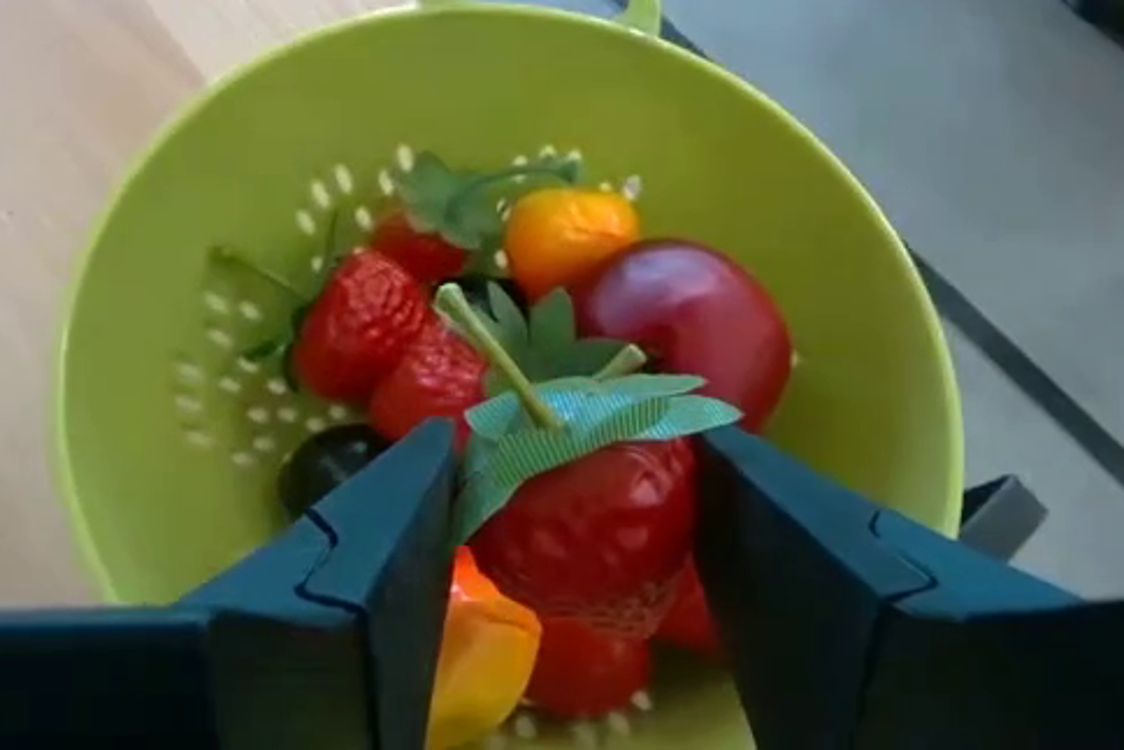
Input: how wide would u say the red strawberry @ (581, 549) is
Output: 2.8 cm.
